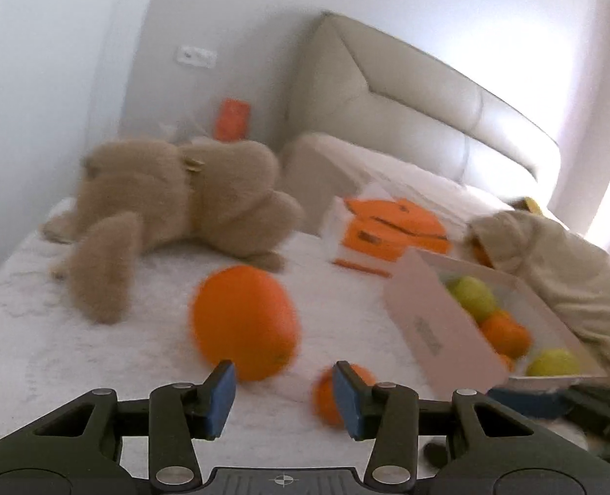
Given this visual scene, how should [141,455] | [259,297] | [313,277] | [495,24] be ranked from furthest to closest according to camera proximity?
[495,24] > [313,277] > [259,297] > [141,455]

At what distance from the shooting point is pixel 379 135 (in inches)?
60.87

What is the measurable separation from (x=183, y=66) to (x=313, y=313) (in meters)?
1.51

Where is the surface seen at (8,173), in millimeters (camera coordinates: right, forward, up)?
(-579, 533, 166)

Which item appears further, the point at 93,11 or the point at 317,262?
the point at 93,11

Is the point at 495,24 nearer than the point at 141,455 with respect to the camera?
No

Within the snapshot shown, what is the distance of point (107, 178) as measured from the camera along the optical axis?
25.5 cm

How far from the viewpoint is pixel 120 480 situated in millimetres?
49

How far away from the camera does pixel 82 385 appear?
170 mm

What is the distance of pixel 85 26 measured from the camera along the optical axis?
70.3cm

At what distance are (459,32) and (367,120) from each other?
2.657 feet

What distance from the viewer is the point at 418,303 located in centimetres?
33.0

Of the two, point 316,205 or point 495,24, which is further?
point 495,24

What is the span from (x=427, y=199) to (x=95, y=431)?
89.4cm

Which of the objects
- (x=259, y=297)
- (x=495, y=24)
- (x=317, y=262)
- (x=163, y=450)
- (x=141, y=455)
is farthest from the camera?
(x=495, y=24)

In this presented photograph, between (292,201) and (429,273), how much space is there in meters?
0.15

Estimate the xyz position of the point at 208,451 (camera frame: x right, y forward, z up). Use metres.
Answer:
(-0.050, 0.165, -0.107)

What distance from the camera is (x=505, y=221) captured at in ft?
1.57

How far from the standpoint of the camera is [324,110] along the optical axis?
1.45 m

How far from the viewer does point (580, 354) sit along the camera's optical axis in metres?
0.31

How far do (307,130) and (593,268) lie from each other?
4.122 ft

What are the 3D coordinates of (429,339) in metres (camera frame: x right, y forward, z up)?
(0.110, 0.299, -0.078)

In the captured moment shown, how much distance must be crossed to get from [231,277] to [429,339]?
0.18 meters
